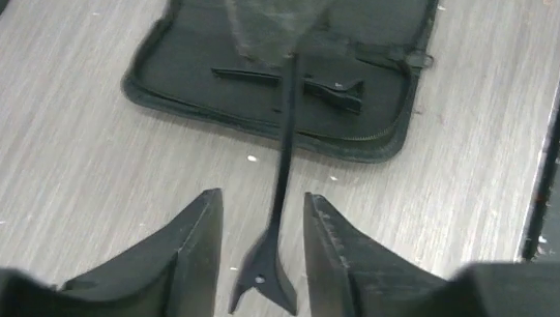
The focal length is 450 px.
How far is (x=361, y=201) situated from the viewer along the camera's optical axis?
31.4 centimetres

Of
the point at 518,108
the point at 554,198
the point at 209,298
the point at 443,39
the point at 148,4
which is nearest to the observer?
the point at 209,298

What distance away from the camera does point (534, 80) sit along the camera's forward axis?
31.8cm

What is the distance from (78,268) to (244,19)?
28.5cm

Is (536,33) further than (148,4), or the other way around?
(148,4)

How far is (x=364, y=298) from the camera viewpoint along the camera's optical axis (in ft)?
0.202

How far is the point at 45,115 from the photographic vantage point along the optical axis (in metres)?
0.374

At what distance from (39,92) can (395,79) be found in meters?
0.299

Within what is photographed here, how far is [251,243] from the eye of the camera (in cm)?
31.8

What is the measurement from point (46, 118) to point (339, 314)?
1.199 feet

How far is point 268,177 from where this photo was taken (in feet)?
1.082

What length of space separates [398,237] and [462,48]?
150mm

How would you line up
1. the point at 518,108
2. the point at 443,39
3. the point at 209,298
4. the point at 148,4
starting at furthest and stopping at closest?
the point at 148,4 → the point at 443,39 → the point at 518,108 → the point at 209,298

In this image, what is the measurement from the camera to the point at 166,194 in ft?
1.110

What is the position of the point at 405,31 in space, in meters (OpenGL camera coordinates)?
(0.094, 0.095, -0.334)

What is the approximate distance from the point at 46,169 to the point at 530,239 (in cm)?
36.2

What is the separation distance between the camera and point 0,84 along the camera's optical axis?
1.282 feet

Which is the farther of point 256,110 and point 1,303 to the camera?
point 256,110

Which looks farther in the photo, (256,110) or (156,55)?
(156,55)

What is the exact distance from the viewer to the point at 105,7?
1.299ft

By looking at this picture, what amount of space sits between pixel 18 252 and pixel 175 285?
1.072 feet

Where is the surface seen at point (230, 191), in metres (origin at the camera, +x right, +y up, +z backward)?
(-0.037, -0.024, -0.331)

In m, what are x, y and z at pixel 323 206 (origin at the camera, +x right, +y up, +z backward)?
(0.012, -0.013, -0.124)
